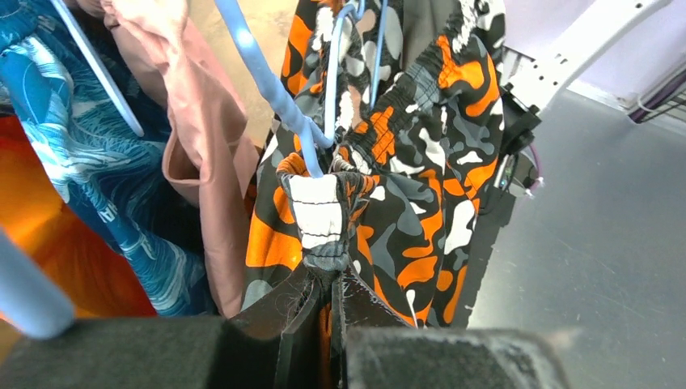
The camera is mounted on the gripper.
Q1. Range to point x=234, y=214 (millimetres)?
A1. 263 mm

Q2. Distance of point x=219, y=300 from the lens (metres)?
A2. 0.311 m

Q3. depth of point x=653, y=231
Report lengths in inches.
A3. 22.9 in

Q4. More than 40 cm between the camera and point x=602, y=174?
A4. Yes

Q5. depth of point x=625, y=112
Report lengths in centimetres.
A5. 69.9 cm

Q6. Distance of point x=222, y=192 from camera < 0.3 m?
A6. Yes

